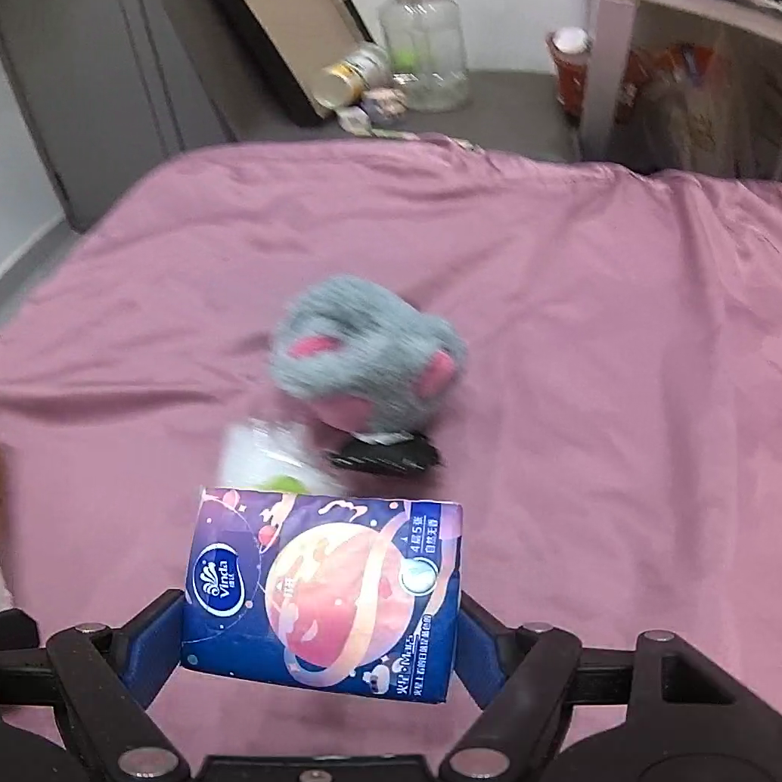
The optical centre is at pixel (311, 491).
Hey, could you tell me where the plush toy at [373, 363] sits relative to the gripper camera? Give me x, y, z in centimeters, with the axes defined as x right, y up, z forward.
(2.8, 4.9, 26.7)
